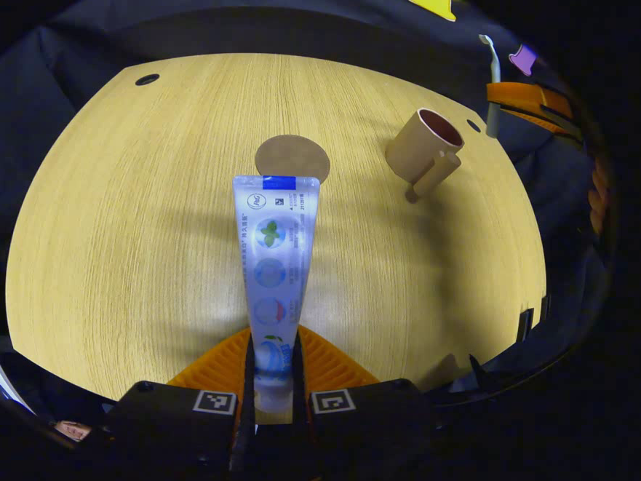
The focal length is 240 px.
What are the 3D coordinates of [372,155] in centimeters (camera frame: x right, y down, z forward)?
(6.0, -10.4, 23.5)

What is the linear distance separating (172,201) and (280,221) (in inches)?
5.35

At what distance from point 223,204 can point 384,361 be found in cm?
20.0

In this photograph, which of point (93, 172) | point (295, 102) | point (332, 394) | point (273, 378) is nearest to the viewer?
point (332, 394)

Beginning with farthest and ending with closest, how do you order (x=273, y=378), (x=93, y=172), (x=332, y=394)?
(x=93, y=172)
(x=273, y=378)
(x=332, y=394)

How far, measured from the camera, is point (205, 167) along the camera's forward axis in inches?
7.10

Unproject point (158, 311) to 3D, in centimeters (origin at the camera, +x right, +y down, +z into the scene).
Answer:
(-11.7, 6.2, 13.5)

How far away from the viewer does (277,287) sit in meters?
0.092

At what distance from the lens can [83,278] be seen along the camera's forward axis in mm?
118

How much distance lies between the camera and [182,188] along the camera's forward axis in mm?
169

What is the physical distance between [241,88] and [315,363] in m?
0.332

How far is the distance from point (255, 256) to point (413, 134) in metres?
0.202

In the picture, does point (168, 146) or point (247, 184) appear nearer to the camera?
point (247, 184)

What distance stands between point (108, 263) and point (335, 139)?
0.258m

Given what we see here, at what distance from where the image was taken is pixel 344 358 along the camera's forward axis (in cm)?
9.8

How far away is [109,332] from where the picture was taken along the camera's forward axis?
4.50 inches

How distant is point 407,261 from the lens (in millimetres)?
200

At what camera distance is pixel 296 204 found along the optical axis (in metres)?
0.084

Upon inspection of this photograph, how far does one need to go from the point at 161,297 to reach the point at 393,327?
0.187 meters

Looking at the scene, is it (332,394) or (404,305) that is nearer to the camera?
(332,394)

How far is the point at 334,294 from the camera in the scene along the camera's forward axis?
175mm

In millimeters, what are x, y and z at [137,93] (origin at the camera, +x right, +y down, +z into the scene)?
(-247, -247, 190)

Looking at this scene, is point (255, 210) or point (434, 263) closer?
point (255, 210)
